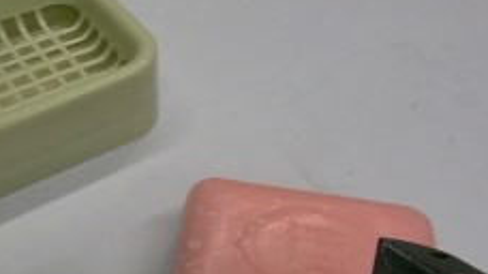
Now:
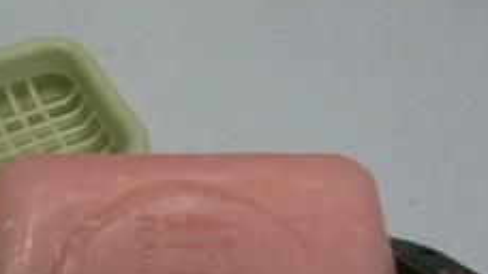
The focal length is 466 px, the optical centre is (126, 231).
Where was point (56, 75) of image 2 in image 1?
[64, 5]
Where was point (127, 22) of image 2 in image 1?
out of view
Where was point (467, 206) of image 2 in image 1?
[467, 107]
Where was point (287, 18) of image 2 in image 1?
out of view
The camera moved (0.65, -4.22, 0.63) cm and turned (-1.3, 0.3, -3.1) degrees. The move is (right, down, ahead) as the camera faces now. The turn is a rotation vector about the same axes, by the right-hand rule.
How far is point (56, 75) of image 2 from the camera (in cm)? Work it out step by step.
Same point in image 1: (64, 5)
Lens distortion: small
Without the rotation = (64, 5) rotated by (1.3, -0.3, 3.1) degrees = (74, -11)
Disparity in y = -11 − 75 = -86 px
Pixels from centre = -11 − 231 = -242 px
Depth = (focal length × move down − pixels from centre × move ahead) / disparity = (466 × (-4.22) − (-242) × 0.63) / (-86) = (-1966.52 − (-152.46)) / (-86) = -1814.06 / (-86) = 21.1 cm
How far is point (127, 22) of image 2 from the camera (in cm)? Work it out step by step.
Same point in image 1: out of view, so can't triangulate
Depth ≈ 25.9 cm
